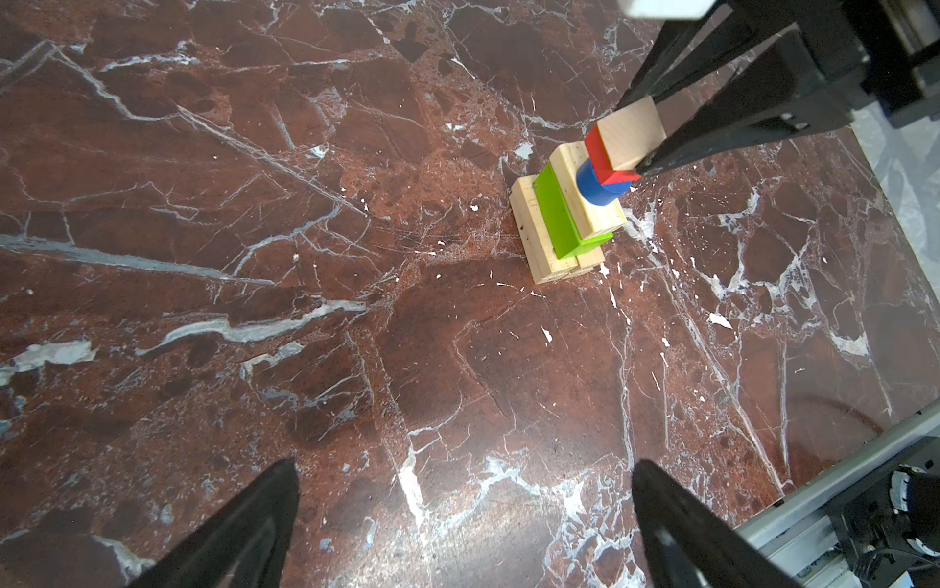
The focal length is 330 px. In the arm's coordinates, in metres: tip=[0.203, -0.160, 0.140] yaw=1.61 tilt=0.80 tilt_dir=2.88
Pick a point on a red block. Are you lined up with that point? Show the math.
Red block: pixel (602, 158)
Going straight down, the gripper lands at: (405, 437)
Gap right in the image ≈ 0.094 m
Gap up in the image ≈ 0.145 m
Image right, in the arm's axes = (cos(yaw), sin(yaw)) = (cos(1.61), sin(1.61)) = (-0.039, 0.999)
Image up, in the arm's axes = (-sin(yaw), cos(yaw)) = (-0.999, -0.039)
Move = gap right · image right + gap up · image up = 0.094 · (-0.039, 0.999) + 0.145 · (-0.999, -0.039) = (-0.149, 0.088) m
Target = tip + move = (0.203, -0.160) + (-0.149, 0.088) = (0.054, -0.072) m
Length of the move = √((-0.149)² + 0.088²) = 0.173 m
Lined up (within 0.02 m)? 0.173 ≥ 0.02, so no
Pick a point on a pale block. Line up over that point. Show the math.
Pale block: pixel (630, 134)
Going straight down, the gripper lands at: (405, 437)
Gap right in the image ≈ 0.099 m
Gap up in the image ≈ 0.148 m
Image right, in the arm's axes = (cos(yaw), sin(yaw)) = (cos(1.61), sin(1.61)) = (-0.039, 0.999)
Image up, in the arm's axes = (-sin(yaw), cos(yaw)) = (-0.999, -0.039)
Move = gap right · image right + gap up · image up = 0.099 · (-0.039, 0.999) + 0.148 · (-0.999, -0.039) = (-0.152, 0.093) m
Target = tip + move = (0.203, -0.160) + (-0.152, 0.093) = (0.051, -0.067) m
Length of the move = √((-0.152)² + 0.093²) = 0.178 m
Lined up to begin with (within 0.02 m)? 0.178 ≥ 0.02, so no
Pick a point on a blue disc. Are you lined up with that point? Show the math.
Blue disc: pixel (599, 187)
Going straight down, the gripper lands at: (405, 437)
Gap right in the image ≈ 0.099 m
Gap up in the image ≈ 0.136 m
Image right, in the arm's axes = (cos(yaw), sin(yaw)) = (cos(1.61), sin(1.61)) = (-0.039, 0.999)
Image up, in the arm's axes = (-sin(yaw), cos(yaw)) = (-0.999, -0.039)
Move = gap right · image right + gap up · image up = 0.099 · (-0.039, 0.999) + 0.136 · (-0.999, -0.039) = (-0.140, 0.094) m
Target = tip + move = (0.203, -0.160) + (-0.140, 0.094) = (0.063, -0.066) m
Length of the move = √((-0.140)² + 0.094²) = 0.169 m
Lined up (within 0.02 m)? 0.169 ≥ 0.02, so no
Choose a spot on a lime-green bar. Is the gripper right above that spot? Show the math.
Lime-green bar: pixel (559, 213)
Going straight down, the gripper lands at: (405, 437)
Gap right in the image ≈ 0.097 m
Gap up in the image ≈ 0.139 m
Image right, in the arm's axes = (cos(yaw), sin(yaw)) = (cos(1.61), sin(1.61)) = (-0.039, 0.999)
Image up, in the arm's axes = (-sin(yaw), cos(yaw)) = (-0.999, -0.039)
Move = gap right · image right + gap up · image up = 0.097 · (-0.039, 0.999) + 0.139 · (-0.999, -0.039) = (-0.143, 0.091) m
Target = tip + move = (0.203, -0.160) + (-0.143, 0.091) = (0.060, -0.069) m
Length of the move = √((-0.143)² + 0.091²) = 0.169 m
Lined up (within 0.02 m)? 0.169 ≥ 0.02, so no
